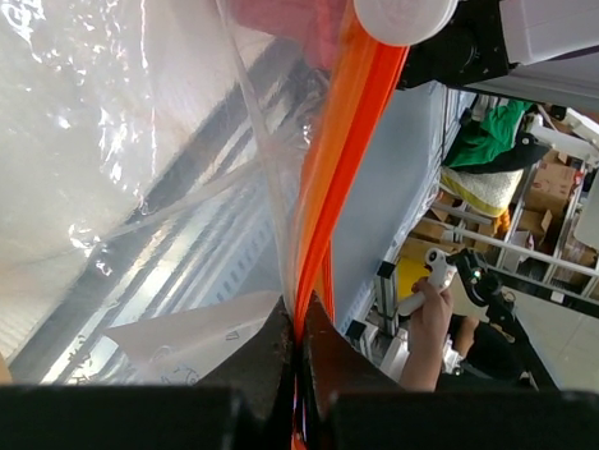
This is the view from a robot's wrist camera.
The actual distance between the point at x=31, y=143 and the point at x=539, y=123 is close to 1428 millimetres.
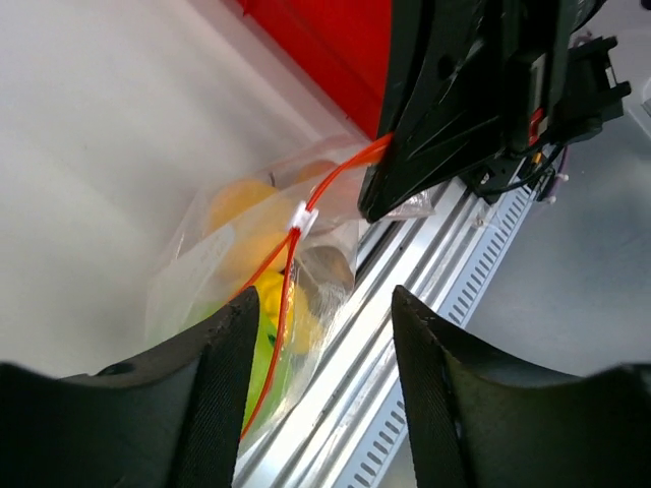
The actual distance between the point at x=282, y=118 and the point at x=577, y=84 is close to 290 millimetres.
